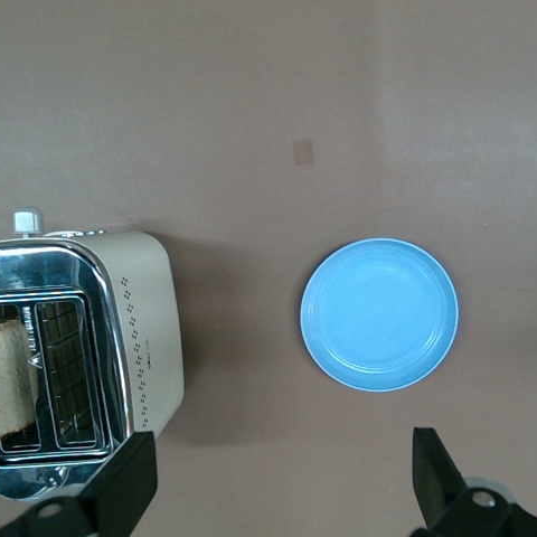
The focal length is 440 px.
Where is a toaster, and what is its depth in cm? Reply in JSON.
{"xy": [91, 293], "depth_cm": 38.0}
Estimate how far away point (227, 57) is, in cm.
52.1
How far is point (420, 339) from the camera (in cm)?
56.5
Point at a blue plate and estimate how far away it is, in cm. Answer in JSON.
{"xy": [379, 302], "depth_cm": 56.1}
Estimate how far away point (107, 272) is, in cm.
38.9
